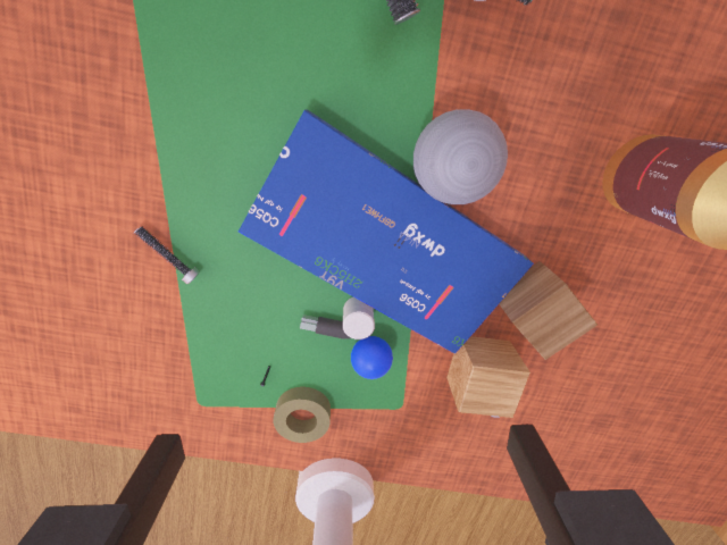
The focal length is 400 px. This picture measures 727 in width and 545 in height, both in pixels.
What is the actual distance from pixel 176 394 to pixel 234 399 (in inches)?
2.36

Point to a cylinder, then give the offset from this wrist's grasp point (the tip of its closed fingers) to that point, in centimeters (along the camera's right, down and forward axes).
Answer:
(358, 319), offset (0.0, -0.4, 24.0)

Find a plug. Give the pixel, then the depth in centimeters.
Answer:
(324,326), 37.1 centimeters

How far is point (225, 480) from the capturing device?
51.79 inches

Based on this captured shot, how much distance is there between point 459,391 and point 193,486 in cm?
129.8

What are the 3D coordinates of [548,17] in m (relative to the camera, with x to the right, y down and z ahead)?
(0.134, -0.185, 0.290)

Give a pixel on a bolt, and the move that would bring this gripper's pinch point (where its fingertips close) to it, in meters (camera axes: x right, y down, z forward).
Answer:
(167, 254), offset (-0.164, -0.060, 0.234)

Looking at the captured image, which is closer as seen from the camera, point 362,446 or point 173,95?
point 173,95

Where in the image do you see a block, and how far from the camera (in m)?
[546, 311], 0.328 m

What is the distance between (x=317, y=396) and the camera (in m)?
0.409

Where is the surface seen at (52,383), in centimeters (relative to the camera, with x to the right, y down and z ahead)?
(-31.7, 11.3, 40.8)

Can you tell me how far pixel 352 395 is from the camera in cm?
42.2

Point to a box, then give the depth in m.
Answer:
(381, 236), 0.330 m

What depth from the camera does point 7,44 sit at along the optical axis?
0.949 feet

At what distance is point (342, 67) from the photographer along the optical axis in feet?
0.981

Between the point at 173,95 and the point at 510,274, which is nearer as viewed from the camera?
the point at 173,95

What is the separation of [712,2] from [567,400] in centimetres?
36.4

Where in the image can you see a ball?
(460, 157)

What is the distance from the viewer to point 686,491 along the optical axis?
493 millimetres

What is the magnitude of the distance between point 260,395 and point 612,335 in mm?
364

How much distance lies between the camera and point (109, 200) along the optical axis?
1.100ft

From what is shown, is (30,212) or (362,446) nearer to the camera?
(30,212)

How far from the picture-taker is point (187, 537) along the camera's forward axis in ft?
4.670
